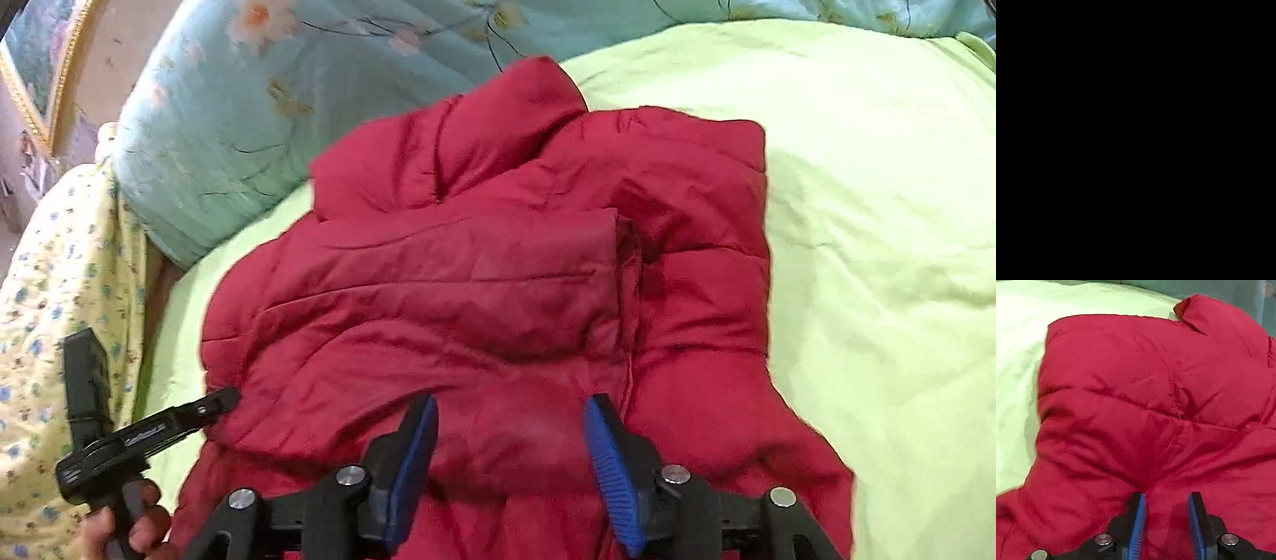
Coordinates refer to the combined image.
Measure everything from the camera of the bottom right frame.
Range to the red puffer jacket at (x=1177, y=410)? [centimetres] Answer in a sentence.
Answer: From the look of it, the red puffer jacket at (x=1177, y=410) is 13.6 centimeters from the camera.
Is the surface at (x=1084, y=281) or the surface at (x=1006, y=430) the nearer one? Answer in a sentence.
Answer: Of the two, the surface at (x=1084, y=281) and the surface at (x=1006, y=430), the one nearest the camera is the surface at (x=1006, y=430).
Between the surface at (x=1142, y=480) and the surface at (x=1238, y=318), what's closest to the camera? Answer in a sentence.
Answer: Depth-wise, of the surface at (x=1142, y=480) and the surface at (x=1238, y=318), the nearer is the surface at (x=1142, y=480).
